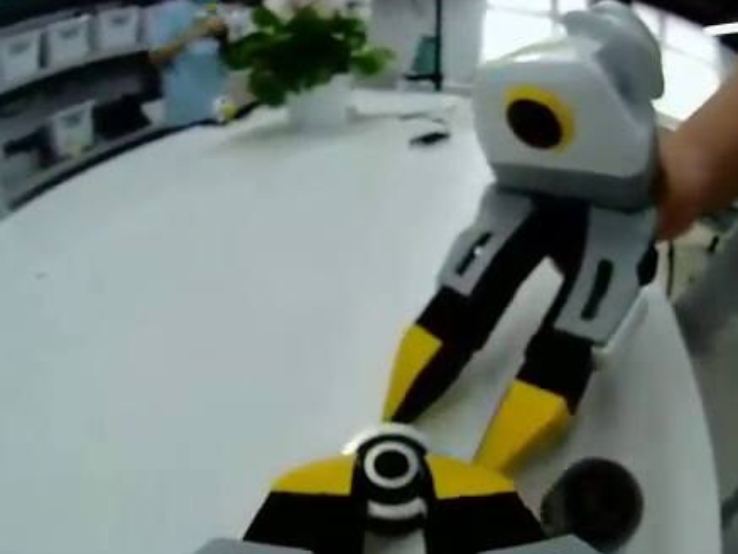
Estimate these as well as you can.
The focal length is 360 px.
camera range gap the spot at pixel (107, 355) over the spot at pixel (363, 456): 0.066 meters
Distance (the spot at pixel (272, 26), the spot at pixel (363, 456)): 0.818 meters
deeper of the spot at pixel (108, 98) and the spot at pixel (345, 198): The spot at pixel (108, 98)
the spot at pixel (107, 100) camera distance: 1.799 meters
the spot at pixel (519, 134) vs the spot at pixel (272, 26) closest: The spot at pixel (519, 134)
